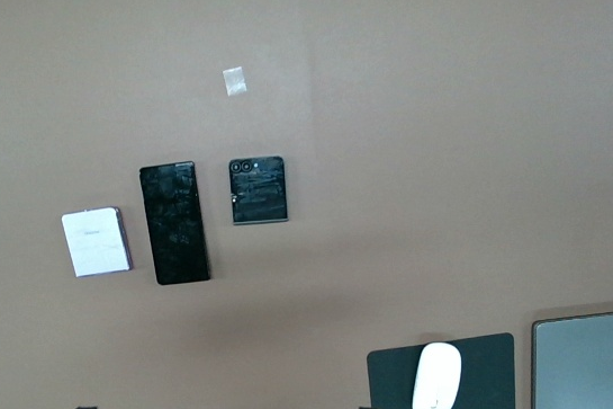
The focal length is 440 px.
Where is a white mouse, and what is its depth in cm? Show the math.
Location: (436, 380)
Edge pixels: (415, 376), (458, 383)
Size in pixels = sqrt((458 - 415)**2 + (383 - 376)**2) = 44 px
Real size ~ 6.2 cm
Distance = focal length * real size / size in pixels = 440 * 6.2 / 44 = 62.0 cm
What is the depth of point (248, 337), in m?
0.613
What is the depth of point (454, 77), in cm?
53.3
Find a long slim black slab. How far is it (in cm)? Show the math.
Location: (174, 223)
Edge pixels: (166, 165), (183, 282)
Size in pixels = sqrt((183 - 166)**2 + (282 - 165)**2) = 118 px
Real size ~ 15.6 cm
Distance = focal length * real size / size in pixels = 440 * 15.6 / 118 = 58.2 cm
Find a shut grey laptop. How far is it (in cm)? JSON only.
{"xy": [574, 383], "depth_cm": 61.9}
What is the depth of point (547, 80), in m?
0.533
